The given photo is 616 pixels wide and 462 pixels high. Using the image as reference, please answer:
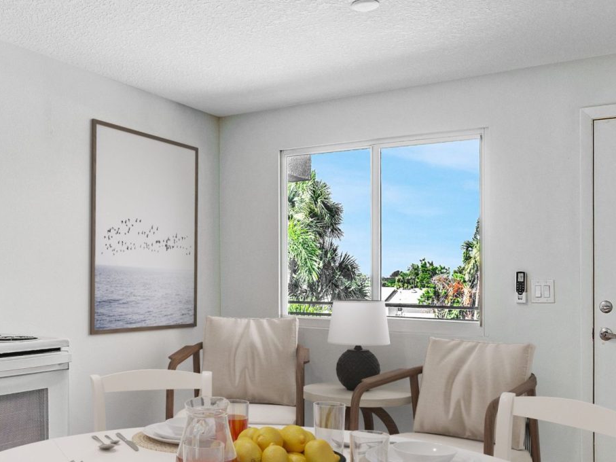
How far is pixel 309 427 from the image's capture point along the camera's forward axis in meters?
4.43

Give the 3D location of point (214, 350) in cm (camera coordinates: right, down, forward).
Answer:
(-51, 65, 413)

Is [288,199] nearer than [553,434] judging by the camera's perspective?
No

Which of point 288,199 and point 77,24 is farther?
point 288,199

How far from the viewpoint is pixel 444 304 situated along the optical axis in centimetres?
423

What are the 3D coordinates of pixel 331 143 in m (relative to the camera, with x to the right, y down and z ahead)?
(0.13, -0.52, 4.59)

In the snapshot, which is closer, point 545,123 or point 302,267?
point 545,123

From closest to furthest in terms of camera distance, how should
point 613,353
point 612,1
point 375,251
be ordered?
point 612,1 < point 613,353 < point 375,251

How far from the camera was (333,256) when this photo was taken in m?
4.63

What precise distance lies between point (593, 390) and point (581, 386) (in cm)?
6

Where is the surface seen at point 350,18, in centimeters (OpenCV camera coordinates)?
(17, -88, 319)

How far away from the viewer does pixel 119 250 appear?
4067mm

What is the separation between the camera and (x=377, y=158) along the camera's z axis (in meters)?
4.47

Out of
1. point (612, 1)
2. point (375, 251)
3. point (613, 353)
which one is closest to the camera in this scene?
point (612, 1)

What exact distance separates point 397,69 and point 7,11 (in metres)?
1.94

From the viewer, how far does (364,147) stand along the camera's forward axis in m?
4.52

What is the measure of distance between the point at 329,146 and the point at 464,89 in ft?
2.87

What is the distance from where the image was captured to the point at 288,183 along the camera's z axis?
188 inches

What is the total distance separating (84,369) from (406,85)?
2.33 metres

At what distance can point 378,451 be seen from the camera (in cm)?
136

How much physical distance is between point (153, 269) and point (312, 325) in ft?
3.36

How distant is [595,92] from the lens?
3.85 m

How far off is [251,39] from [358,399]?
1.73m
